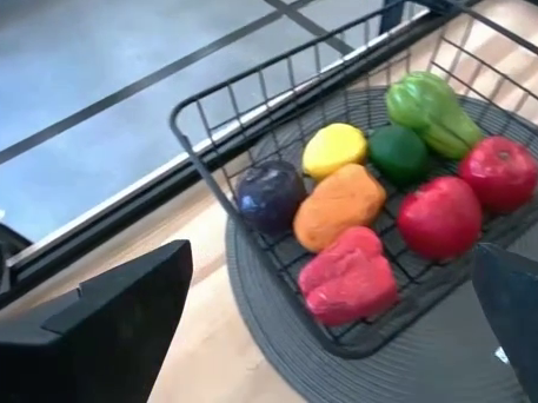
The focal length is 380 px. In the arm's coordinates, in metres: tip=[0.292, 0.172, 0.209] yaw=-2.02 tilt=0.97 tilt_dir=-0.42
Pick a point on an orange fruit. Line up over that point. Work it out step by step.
Orange fruit: pixel (338, 203)
Going straight down, the gripper lands at: (333, 347)
Gap right in the image ≈ 0.011 m
Gap up in the image ≈ 0.130 m
Image right, in the arm's axes = (cos(yaw), sin(yaw)) = (cos(-2.02), sin(-2.02)) = (-0.434, -0.901)
Image up, in the arm's axes = (-sin(yaw), cos(yaw)) = (0.901, -0.434)
Move = gap right · image right + gap up · image up = 0.011 · (-0.434, -0.901) + 0.130 · (0.901, -0.434) = (0.112, -0.066) m
New position = tip + move = (0.292, 0.172) + (0.112, -0.066) = (0.404, 0.106) m
Length of the move = √(0.112² + (-0.066)²) = 0.130 m
Already lined up (within 0.02 m)? 0.130 ≥ 0.02, so no
